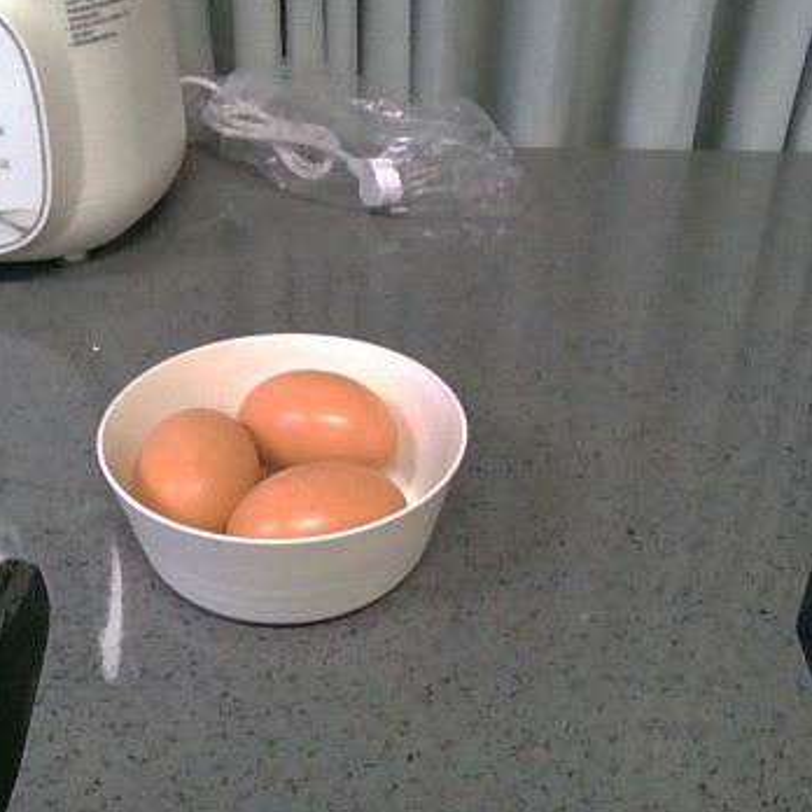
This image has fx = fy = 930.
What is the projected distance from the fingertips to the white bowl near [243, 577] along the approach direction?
about 12.5 centimetres
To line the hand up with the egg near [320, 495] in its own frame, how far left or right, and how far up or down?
1.1 centimetres to the left and 9.9 centimetres down
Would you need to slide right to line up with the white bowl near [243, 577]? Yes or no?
no
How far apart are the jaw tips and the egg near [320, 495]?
about 17.6 centimetres
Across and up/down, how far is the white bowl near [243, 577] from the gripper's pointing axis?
3.3 centimetres to the left and 11.2 centimetres down
